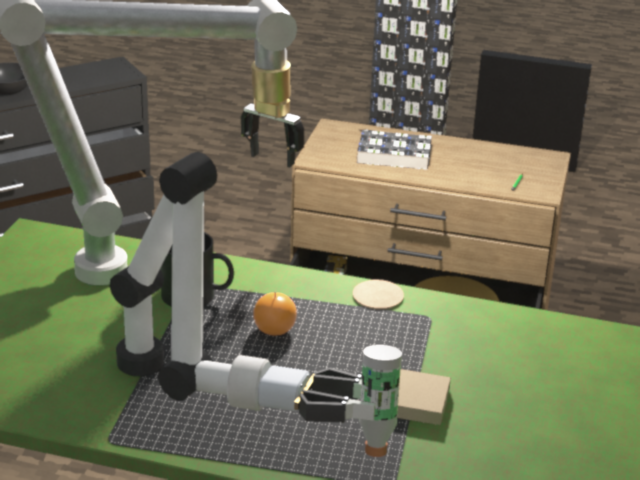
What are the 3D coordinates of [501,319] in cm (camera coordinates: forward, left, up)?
(213.4, -30.0, -13.1)

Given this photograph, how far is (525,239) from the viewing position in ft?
9.972

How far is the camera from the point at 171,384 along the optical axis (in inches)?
70.34

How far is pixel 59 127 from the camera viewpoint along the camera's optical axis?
203.0 cm

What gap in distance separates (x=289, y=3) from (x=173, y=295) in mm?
4043

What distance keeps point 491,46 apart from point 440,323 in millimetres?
3358

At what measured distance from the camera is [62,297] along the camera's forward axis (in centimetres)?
214.9

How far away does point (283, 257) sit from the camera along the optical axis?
381.5 centimetres

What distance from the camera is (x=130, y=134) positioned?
3.516 m

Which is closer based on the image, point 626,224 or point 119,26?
point 119,26

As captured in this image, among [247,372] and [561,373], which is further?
[561,373]

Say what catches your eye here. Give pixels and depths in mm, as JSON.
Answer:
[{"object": "bottle", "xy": [381, 394], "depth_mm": 1712}]

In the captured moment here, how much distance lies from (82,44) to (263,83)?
321.4cm

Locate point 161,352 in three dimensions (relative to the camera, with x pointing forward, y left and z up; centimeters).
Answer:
(196.8, 24.1, -17.1)

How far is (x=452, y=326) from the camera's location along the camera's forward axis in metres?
2.112

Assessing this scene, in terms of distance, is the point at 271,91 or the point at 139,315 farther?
the point at 271,91

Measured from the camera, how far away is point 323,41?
5.294 metres

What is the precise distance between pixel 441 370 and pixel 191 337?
43.5cm
